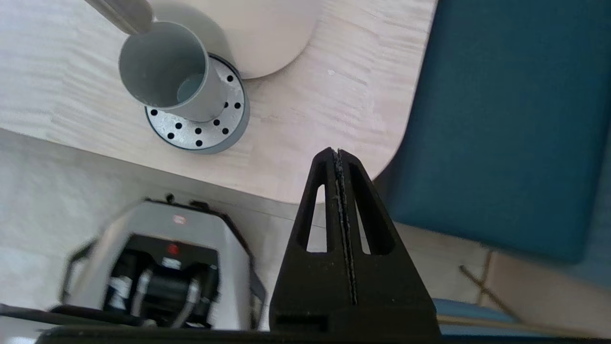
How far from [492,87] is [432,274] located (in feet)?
2.477

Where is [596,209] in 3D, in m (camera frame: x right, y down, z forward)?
(0.729, 0.088, 0.768)

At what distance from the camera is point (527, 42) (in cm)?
76.4

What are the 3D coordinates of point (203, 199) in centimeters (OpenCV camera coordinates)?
(-38.3, 9.5, 114.3)

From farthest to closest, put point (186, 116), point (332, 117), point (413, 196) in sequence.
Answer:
point (413, 196) > point (332, 117) > point (186, 116)

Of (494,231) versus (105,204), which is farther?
(105,204)

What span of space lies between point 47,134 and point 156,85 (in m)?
0.210

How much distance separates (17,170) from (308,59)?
126.6 cm

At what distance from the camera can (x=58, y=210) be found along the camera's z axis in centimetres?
111.8

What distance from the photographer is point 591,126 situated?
2.549 ft

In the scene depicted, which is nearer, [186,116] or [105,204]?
[186,116]

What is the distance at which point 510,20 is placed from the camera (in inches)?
30.04

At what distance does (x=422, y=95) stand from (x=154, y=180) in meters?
0.952

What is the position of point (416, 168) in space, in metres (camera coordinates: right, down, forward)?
(0.261, -0.012, 0.737)

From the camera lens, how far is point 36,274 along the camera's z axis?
3.644 feet

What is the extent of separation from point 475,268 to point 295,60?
1164 millimetres

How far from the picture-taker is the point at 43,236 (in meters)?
1.114

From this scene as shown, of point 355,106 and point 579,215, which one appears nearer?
point 355,106

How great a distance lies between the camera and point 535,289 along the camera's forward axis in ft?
3.248

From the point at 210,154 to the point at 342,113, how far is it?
0.189 metres

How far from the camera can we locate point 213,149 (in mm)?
388

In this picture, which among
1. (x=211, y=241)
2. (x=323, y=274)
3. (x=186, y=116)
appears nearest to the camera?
(x=323, y=274)

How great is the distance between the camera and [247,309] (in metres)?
0.964
